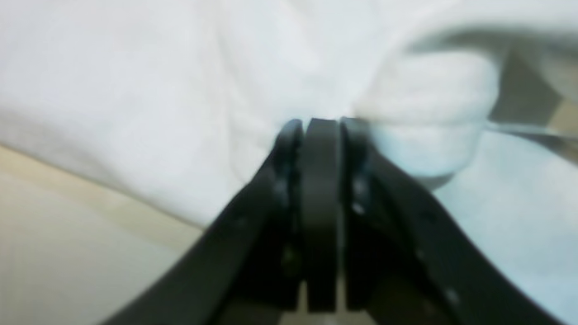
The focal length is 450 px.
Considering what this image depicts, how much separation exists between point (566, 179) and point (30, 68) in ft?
0.536

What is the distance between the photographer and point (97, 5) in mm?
155

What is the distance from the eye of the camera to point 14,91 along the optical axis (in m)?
0.151

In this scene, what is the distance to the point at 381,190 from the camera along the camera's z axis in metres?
0.087

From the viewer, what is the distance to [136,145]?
14.2cm

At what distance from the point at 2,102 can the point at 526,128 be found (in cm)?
15.4

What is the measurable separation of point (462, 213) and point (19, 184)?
0.142 m

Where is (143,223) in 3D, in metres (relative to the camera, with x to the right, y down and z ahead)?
(-0.045, 0.020, 0.153)

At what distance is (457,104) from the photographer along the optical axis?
103mm

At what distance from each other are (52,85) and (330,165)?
10.0cm

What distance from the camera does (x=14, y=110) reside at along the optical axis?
0.150 m

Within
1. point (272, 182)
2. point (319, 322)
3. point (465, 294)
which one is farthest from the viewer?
point (319, 322)

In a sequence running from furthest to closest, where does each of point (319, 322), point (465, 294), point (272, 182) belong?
point (319, 322) → point (272, 182) → point (465, 294)

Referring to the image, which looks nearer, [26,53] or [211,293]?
[211,293]

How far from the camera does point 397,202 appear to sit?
0.081 m

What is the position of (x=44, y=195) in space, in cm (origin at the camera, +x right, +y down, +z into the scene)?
(-7.8, 1.1, 16.1)

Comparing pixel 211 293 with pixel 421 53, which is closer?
pixel 211 293

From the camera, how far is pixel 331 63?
0.420 ft

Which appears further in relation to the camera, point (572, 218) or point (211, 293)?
point (572, 218)

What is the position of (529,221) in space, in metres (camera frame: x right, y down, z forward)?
(0.068, 0.017, 0.118)

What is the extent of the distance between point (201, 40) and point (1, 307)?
10.9 cm

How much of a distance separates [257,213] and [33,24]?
116 mm

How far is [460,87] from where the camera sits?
102 mm
